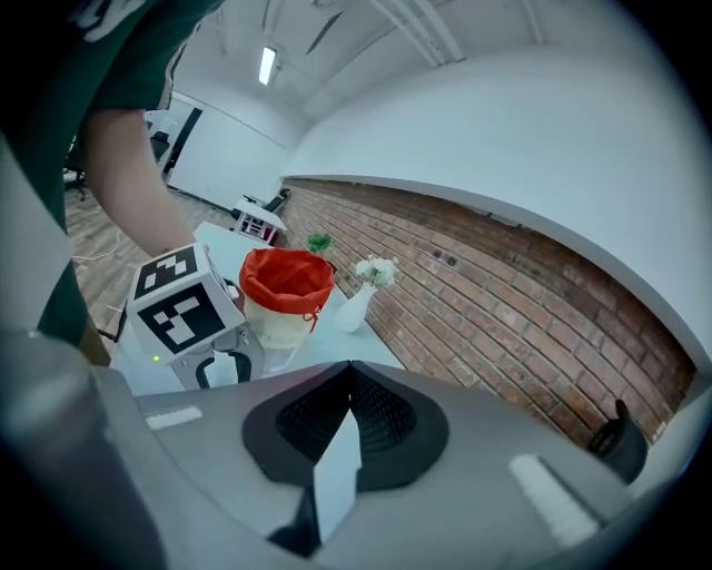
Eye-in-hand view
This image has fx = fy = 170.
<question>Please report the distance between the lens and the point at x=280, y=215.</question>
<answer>Approx. 2.69 meters.</answer>
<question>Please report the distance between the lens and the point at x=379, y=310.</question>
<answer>Approx. 0.78 meters.</answer>
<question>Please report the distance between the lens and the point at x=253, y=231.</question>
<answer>Approx. 1.81 meters.</answer>
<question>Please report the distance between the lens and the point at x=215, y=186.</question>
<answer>Approx. 2.86 meters.</answer>
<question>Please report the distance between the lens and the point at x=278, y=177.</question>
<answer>Approx. 3.41 meters.</answer>
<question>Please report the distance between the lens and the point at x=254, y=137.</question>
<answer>Approx. 2.79 meters.</answer>
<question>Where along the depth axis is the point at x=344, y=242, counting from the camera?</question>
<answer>Approx. 1.14 meters.</answer>
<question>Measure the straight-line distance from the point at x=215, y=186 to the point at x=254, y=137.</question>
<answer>Approx. 1.42 meters.</answer>
